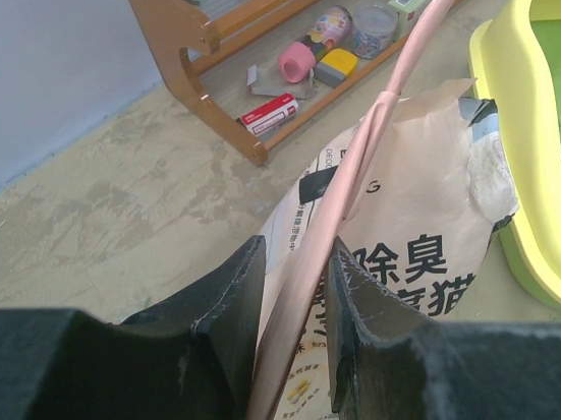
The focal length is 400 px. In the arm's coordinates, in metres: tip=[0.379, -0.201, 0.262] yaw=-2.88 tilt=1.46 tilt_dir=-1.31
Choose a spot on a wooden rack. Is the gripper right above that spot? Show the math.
Wooden rack: at (174, 25)
Spot straight below the gripper: (317, 372)
Offset right in the image ≈ -0.127 m
Offset up in the image ≈ 0.273 m
Image right, in the arm's axes = (cos(yaw), sin(yaw)) = (cos(-2.88), sin(-2.88)) = (-0.966, -0.259)
Image up, in the arm's axes = (-sin(yaw), cos(yaw)) = (0.259, -0.966)
Move = offset right × image right + offset up × image up = -0.127 × (-0.966, -0.259) + 0.273 × (0.259, -0.966) = (0.193, -0.231) m
New position = tip + move = (0.379, -0.201) + (0.193, -0.231) = (0.572, -0.432) m
Length of the move = √(0.193² + (-0.231)²) = 0.301 m
Lined up (within 0.02 m)? 0.301 ≥ 0.02, so no
